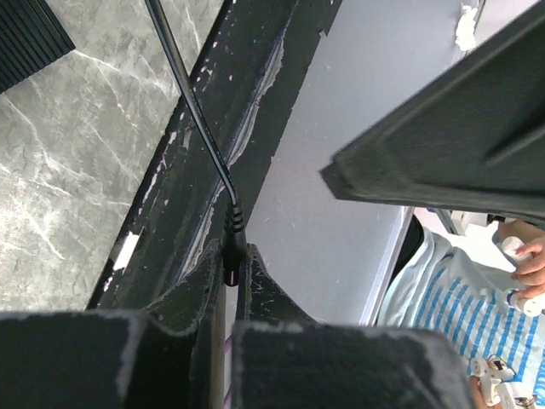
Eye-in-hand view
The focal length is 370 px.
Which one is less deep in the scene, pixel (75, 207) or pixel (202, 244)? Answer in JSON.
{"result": "pixel (75, 207)"}
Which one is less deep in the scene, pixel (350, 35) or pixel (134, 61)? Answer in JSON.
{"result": "pixel (134, 61)"}
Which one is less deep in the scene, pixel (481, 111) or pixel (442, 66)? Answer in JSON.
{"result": "pixel (481, 111)"}
